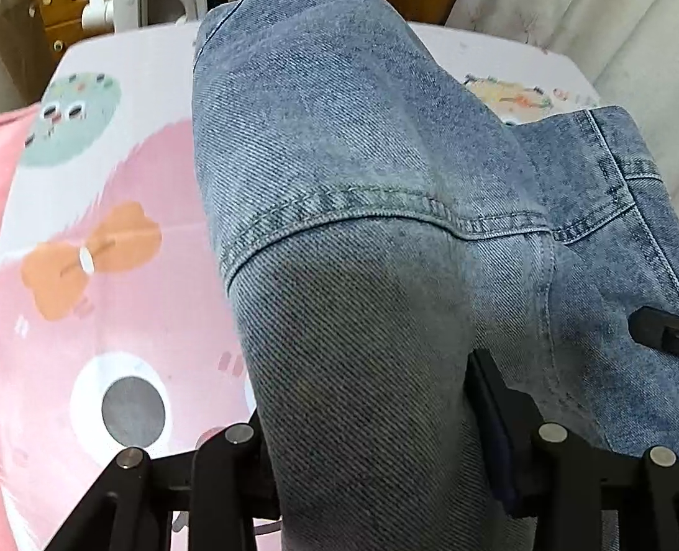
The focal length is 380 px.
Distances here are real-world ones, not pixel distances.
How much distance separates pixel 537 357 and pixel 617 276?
0.07 metres

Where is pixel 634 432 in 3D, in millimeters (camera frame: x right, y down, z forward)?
(135, 76, 129)

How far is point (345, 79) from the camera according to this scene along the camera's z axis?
0.11 m

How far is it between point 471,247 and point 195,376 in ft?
0.52

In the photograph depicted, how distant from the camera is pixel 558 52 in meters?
0.57

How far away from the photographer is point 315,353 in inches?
3.02

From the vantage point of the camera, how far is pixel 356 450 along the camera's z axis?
7.3 cm

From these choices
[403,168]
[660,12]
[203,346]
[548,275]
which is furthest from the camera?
[660,12]

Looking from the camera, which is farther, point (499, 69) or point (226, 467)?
point (499, 69)

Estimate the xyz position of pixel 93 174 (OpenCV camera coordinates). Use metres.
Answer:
(-0.185, -0.071, 0.234)

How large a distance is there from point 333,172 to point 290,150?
13mm

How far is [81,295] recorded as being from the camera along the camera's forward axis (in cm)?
20.2

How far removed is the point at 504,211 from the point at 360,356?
9.1cm

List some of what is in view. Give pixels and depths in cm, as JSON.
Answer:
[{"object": "cartoon-printed mat", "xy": [100, 314], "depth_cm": 20.0}]

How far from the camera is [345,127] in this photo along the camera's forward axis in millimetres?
104

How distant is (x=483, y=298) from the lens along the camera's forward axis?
12.2cm

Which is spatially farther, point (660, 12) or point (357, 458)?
point (660, 12)

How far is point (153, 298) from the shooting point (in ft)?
0.69
